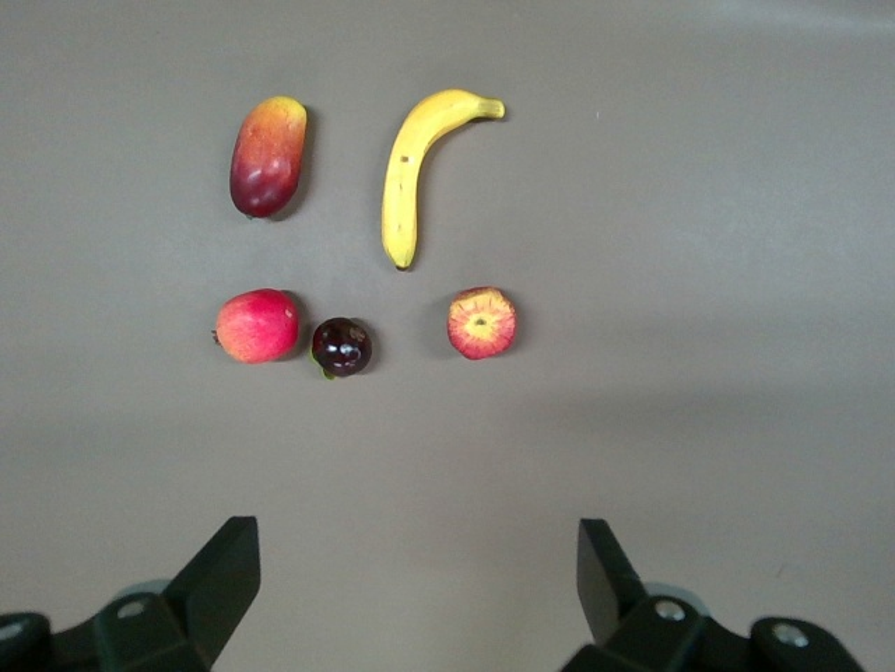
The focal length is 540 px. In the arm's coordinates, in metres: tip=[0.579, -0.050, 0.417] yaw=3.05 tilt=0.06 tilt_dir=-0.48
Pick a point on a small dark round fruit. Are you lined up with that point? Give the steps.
Small dark round fruit: pixel (340, 343)
Going straight down, the gripper lands at: (463, 373)
Gap right in the image ≈ -0.118 m
Gap up in the image ≈ 0.038 m
Image right, in the arm's axes = (cos(yaw), sin(yaw)) = (cos(3.05), sin(3.05)) = (-0.996, 0.091)
Image up, in the arm's axes = (-sin(yaw), cos(yaw)) = (-0.091, -0.996)
Move = gap right × image right + gap up × image up = -0.118 × (-0.996, 0.091) + 0.038 × (-0.091, -0.996) = (0.114, -0.049) m
New position = tip + move = (0.579, -0.050) + (0.114, -0.049) = (0.693, -0.099) m
Length of the move = √(0.114² + (-0.049)²) = 0.124 m
Lined up (within 0.02 m)? 0.124 ≥ 0.02, so no
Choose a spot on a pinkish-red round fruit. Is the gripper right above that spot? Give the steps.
Pinkish-red round fruit: pixel (256, 329)
Going straight down, the gripper lands at: (463, 373)
Gap right in the image ≈ -0.197 m
Gap up in the image ≈ 0.054 m
Image right, in the arm's axes = (cos(yaw), sin(yaw)) = (cos(3.05), sin(3.05)) = (-0.996, 0.091)
Image up, in the arm's axes = (-sin(yaw), cos(yaw)) = (-0.091, -0.996)
Move = gap right × image right + gap up × image up = -0.197 × (-0.996, 0.091) + 0.054 × (-0.091, -0.996) = (0.191, -0.072) m
New position = tip + move = (0.579, -0.050) + (0.191, -0.072) = (0.770, -0.122) m
Length of the move = √(0.191² + (-0.072)²) = 0.204 m
Lined up (within 0.02 m)? 0.204 ≥ 0.02, so no
